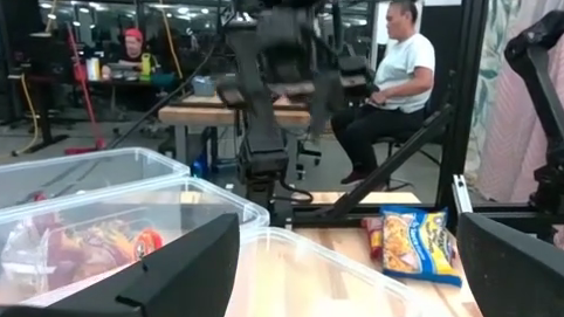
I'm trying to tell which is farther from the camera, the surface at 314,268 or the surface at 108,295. surface at 314,268
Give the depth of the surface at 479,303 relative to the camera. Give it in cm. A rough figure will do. 9
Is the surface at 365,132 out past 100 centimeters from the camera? yep
